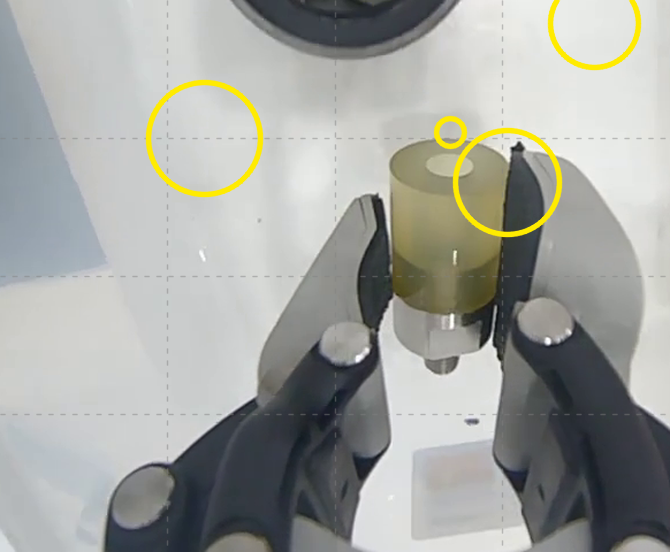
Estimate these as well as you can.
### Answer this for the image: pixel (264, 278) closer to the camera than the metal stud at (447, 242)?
no

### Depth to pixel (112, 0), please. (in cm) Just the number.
17.2

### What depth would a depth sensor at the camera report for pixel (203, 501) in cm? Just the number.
8.2

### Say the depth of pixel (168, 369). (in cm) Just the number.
23.9

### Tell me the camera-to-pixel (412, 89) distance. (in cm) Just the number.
16.8

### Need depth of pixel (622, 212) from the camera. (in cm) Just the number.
17.5

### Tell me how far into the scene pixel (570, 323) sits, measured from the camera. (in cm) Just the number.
8.5

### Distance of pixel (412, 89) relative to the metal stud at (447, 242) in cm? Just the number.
7.9

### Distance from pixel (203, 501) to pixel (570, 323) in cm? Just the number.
5.8

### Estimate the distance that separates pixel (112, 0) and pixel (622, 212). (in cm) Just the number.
17.6

